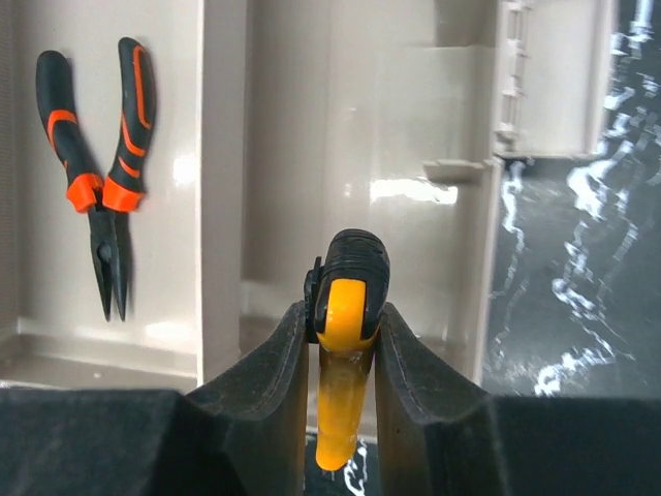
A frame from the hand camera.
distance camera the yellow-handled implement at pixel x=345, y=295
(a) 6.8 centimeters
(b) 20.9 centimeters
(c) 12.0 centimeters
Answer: (c)
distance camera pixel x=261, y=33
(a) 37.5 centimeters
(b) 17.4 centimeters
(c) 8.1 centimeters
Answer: (a)
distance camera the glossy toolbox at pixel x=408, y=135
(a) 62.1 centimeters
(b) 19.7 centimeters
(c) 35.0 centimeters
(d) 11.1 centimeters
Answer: (c)
